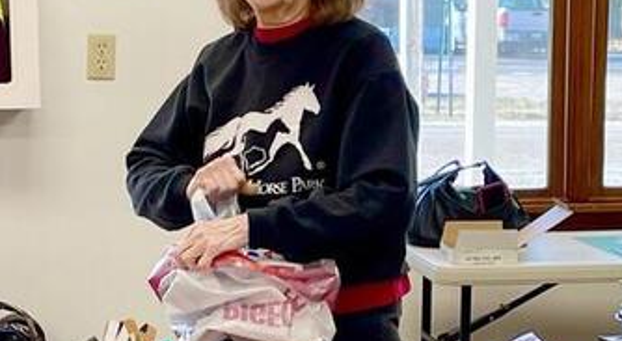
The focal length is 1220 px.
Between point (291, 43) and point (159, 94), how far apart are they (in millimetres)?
1459

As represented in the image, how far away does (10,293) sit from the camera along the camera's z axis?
3.02 meters

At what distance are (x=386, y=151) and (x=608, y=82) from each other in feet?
6.58

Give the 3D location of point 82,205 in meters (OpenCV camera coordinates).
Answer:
(-0.56, 0.09, 3.02)

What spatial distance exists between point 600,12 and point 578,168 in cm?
42

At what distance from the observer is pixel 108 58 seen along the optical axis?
9.73 ft

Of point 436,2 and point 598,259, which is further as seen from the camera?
point 436,2

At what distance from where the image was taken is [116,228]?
3030 millimetres

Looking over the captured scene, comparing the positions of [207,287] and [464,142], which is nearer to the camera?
[207,287]

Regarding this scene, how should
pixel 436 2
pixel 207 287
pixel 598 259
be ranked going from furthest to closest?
pixel 436 2
pixel 598 259
pixel 207 287

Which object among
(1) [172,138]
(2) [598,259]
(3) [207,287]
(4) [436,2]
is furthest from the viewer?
(4) [436,2]

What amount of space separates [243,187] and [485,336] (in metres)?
1.98

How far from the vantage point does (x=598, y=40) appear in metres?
3.24

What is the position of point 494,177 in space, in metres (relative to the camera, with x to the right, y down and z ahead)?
(0.44, 0.02, 2.89)

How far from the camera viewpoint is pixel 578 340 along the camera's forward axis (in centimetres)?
331

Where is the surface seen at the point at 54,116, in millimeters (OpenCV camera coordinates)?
(-617, -131, 2981)

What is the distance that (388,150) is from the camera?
4.71 ft

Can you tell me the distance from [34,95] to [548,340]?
4.90 feet

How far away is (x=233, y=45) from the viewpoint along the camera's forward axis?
65.1 inches

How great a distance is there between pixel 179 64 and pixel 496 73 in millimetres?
861

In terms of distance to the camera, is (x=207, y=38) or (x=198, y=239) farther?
(x=207, y=38)

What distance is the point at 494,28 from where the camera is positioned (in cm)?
324

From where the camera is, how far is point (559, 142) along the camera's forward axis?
327cm
